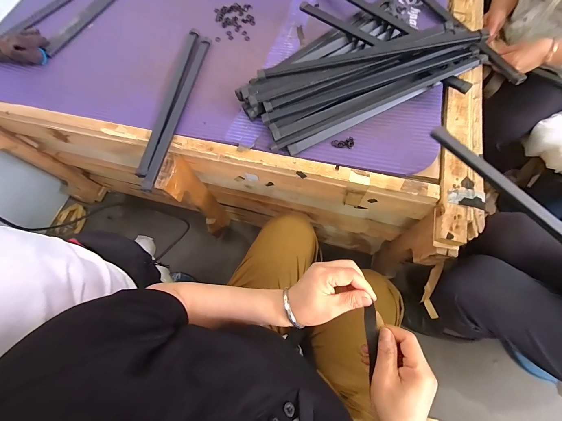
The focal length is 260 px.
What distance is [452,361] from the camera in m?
0.778

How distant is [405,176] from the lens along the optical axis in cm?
48.3

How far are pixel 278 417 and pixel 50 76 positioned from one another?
3.323ft

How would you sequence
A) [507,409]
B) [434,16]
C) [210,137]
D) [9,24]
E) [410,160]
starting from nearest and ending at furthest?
[410,160]
[210,137]
[434,16]
[9,24]
[507,409]

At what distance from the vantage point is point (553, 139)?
0.597m

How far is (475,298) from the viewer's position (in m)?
0.465

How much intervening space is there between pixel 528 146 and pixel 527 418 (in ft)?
2.628

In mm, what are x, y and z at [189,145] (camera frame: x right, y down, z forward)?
(-199, -142, 557)

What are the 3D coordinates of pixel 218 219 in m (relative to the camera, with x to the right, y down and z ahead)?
(-0.222, 0.032, 0.913)

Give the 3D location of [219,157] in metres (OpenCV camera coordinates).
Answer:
(-0.129, -0.113, 0.540)

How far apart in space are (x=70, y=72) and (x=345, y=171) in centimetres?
88.3

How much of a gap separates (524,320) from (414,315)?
0.412 metres

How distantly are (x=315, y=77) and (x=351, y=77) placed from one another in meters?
0.077

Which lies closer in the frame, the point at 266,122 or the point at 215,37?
the point at 266,122

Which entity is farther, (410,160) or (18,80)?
(18,80)

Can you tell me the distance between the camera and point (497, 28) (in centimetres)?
65.8

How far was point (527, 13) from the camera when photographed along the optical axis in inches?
26.31

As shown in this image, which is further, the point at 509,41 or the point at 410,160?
the point at 509,41

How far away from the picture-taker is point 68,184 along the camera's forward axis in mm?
1002

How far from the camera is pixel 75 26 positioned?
720 millimetres

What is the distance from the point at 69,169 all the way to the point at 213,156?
76.8 cm

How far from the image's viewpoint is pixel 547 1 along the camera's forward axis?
1.997ft

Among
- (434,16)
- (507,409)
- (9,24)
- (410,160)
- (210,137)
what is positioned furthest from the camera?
(507,409)
